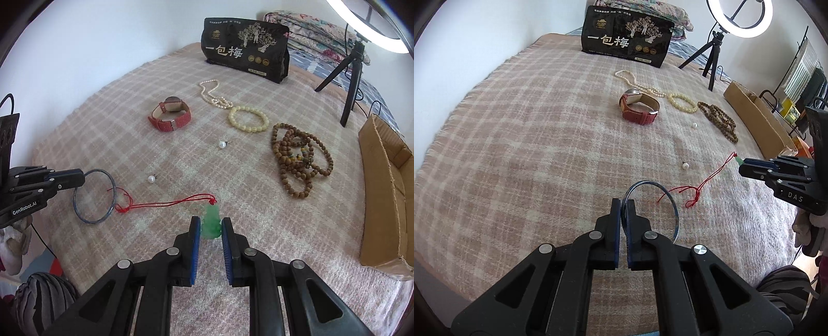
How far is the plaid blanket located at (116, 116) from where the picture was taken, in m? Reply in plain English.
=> Its depth is about 0.251 metres.
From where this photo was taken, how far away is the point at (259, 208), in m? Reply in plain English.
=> The point at (259, 208) sits about 0.149 metres away.
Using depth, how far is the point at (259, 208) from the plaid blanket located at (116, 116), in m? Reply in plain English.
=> About 0.289 metres.
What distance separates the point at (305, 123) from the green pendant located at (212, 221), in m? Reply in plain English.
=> It's about 0.219 metres.
